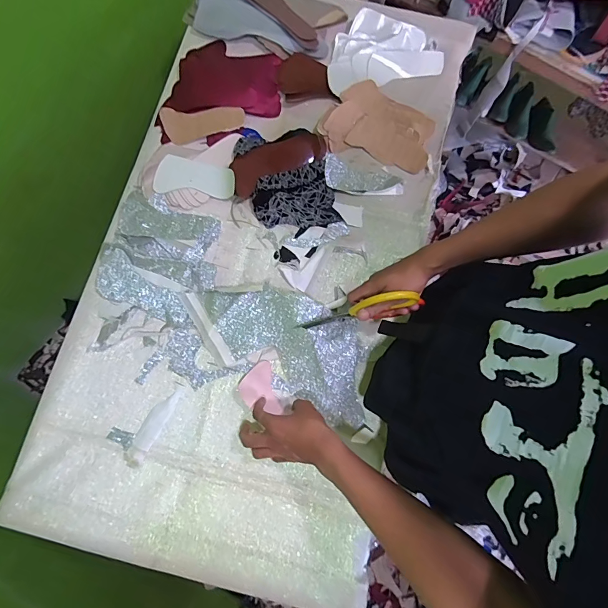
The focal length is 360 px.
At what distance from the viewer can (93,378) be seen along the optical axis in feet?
2.081

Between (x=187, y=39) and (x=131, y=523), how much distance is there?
956mm

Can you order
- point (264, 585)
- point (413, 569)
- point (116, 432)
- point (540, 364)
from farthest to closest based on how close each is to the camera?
point (116, 432) > point (264, 585) > point (413, 569) > point (540, 364)

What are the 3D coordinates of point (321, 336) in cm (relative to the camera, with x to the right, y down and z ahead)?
(3.1, 5.9, 64.6)

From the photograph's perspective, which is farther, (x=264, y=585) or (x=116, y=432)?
(x=116, y=432)

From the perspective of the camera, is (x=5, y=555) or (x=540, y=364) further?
(x=5, y=555)

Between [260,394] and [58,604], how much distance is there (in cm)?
60.1

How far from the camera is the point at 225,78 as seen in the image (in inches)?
29.21

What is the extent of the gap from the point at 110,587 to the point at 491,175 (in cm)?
189.0

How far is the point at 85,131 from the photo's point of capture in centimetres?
105.3

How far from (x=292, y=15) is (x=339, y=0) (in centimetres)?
11.7

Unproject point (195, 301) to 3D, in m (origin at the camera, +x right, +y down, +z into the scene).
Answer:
(-0.197, -0.005, 0.649)

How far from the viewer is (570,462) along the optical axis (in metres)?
0.241

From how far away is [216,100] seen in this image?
28.86 inches

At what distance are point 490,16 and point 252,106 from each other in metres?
0.707

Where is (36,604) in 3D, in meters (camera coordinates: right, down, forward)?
(-0.504, 0.567, 0.674)

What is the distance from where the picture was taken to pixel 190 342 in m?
0.651

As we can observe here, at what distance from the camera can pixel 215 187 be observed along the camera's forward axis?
2.286ft

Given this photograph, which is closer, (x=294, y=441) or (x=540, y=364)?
(x=540, y=364)

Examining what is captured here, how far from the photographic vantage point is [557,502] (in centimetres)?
24.2

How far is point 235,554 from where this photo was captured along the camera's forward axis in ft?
1.877

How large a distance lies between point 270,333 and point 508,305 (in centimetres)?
40.3

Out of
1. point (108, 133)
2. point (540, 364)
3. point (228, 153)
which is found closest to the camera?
point (540, 364)
